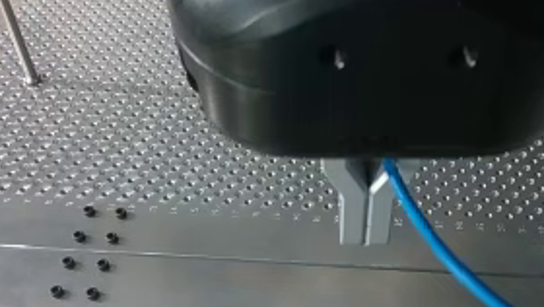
Prompt: If I'm looking through this camera, how far away is the spot at <16, 168>? (Unit: cm) Roughly is fine.
Response: 63 cm

Prompt: I'd like to know which is nearer the camera: the spot at <39, 51> or the spot at <236, 222>.
Response: the spot at <236, 222>

Prompt: what's the gap in depth from the spot at <109, 236> to the spot at <45, 68>
(Unit: cm) Roughly is fine.
Response: 19 cm

Prompt: Distance of the spot at <407, 228> from the lens? (Unit: cm) Roughly is fine.
Response: 56 cm

Prompt: Checking: how far is the spot at <18, 199> from my camera right now? (Unit: cm) Roughly is fine.
Response: 60 cm

